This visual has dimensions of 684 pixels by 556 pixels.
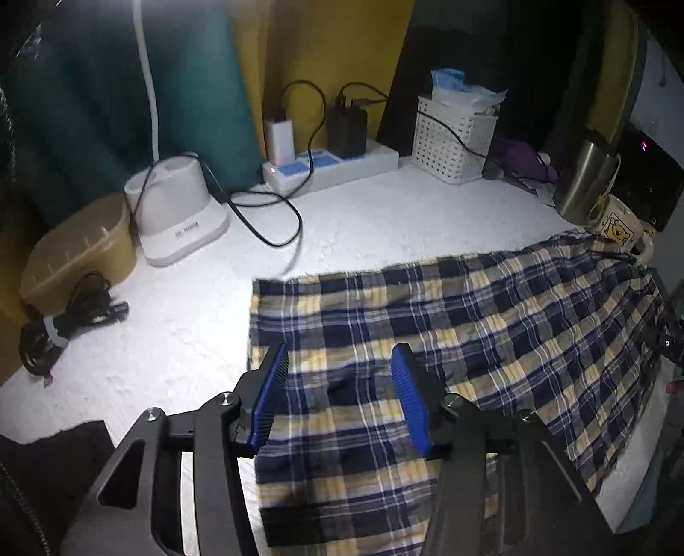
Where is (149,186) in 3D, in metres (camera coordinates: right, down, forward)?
(-0.191, -0.096, 0.199)

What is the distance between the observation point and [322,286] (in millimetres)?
194

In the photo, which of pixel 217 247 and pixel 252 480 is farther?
pixel 217 247

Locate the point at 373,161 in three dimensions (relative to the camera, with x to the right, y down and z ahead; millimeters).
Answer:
(46, -167, 335)

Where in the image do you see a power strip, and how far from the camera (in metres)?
(334, 165), 0.309 metres

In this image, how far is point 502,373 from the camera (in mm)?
154

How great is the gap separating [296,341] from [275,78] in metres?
0.300

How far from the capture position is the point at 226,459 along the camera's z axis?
51mm

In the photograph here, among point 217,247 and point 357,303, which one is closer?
point 357,303

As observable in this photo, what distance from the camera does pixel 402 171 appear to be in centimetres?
35.9

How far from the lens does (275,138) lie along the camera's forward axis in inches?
11.08

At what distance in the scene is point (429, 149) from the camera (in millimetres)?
340

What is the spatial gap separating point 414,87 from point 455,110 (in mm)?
75

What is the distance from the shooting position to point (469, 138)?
28.7 centimetres

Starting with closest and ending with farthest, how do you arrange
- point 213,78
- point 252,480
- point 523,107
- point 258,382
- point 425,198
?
point 258,382 < point 252,480 < point 213,78 < point 425,198 < point 523,107

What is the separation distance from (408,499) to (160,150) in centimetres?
36.9

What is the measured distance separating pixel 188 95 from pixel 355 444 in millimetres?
308

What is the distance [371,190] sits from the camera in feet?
1.043
